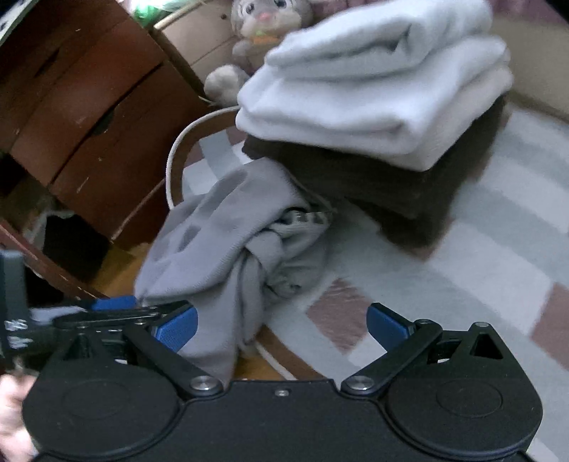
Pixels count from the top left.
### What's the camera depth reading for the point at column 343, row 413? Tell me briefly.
The point at column 343, row 413 sits about 45 mm away.

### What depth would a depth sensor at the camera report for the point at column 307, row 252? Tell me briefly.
317 mm, roughly.

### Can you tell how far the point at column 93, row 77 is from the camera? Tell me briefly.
Roughly 333 mm from the viewpoint.

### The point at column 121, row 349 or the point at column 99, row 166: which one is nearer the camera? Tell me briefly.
The point at column 121, row 349.

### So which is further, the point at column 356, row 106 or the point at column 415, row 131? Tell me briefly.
Farther: the point at column 356, row 106

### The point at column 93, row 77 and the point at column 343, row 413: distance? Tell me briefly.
~598 mm

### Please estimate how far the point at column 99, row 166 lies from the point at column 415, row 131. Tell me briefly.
Just about 578 mm.

